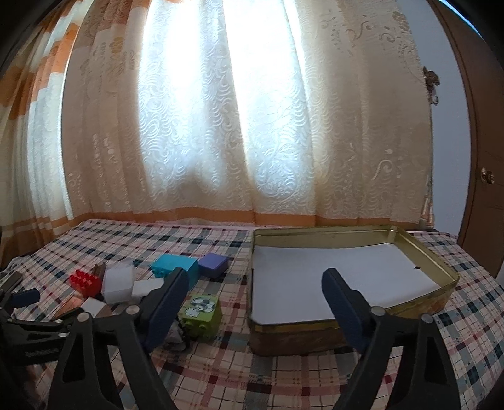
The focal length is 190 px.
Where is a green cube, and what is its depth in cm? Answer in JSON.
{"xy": [200, 311], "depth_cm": 17.6}
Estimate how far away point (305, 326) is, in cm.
13.4
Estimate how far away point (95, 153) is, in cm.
43.1
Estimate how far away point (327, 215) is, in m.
0.426
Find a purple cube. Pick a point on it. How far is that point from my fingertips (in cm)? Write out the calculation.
Where the fingertips would meet: pixel (255, 270), depth ~ 12.9 cm
Purple cube: pixel (214, 265), depth ~ 27.8 cm
Forward = object depth - fingertip depth = 27.8 - 12.9 = 14.9 cm
Right of the fingertips ~ -6.1 cm
Down from the fingertips ~ 3.4 cm
Straight-line distance = sqrt(forward**2 + right**2 + down**2) = sqrt(14.9**2 + (-6.1)**2 + 3.4**2) = 16.5 cm
